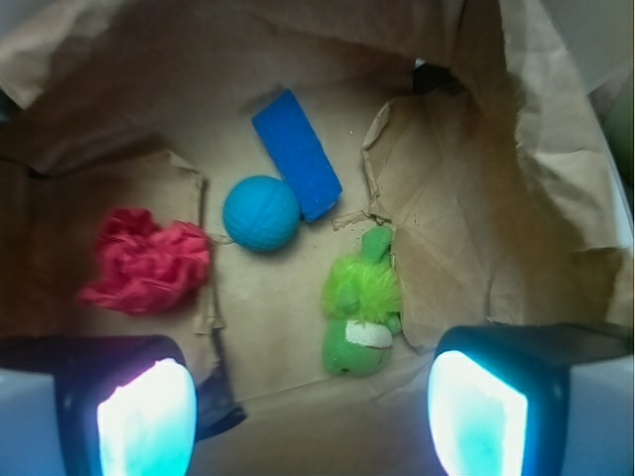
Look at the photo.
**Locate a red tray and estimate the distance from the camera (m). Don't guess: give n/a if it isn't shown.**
n/a

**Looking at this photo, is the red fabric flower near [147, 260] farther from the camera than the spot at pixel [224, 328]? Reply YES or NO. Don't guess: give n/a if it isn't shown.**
NO

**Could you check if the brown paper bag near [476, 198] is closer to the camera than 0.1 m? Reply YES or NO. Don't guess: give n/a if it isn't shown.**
NO

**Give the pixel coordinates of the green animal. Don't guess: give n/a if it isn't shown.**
[362, 308]

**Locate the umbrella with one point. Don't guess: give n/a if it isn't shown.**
n/a

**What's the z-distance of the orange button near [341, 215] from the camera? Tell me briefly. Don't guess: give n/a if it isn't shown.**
n/a

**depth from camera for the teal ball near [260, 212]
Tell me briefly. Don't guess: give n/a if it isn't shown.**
The teal ball near [260, 212] is at a depth of 0.155 m.

